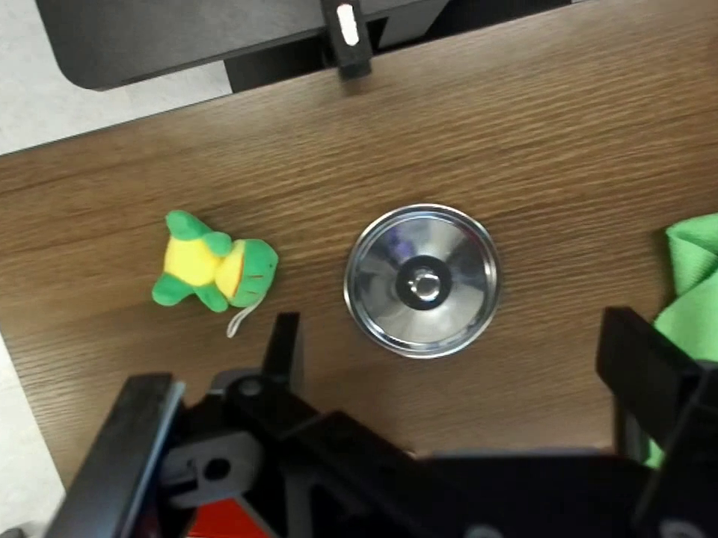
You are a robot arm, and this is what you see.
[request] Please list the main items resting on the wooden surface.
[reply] Plush toy, metal lid, green cloth
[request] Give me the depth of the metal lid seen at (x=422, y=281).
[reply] 32.9 centimetres
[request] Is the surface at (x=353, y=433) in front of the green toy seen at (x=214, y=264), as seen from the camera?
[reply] yes
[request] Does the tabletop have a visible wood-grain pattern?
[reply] Yes, it does.
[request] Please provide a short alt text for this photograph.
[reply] An overhead view from a gripper shows several household items on a brown wooden tabletop.
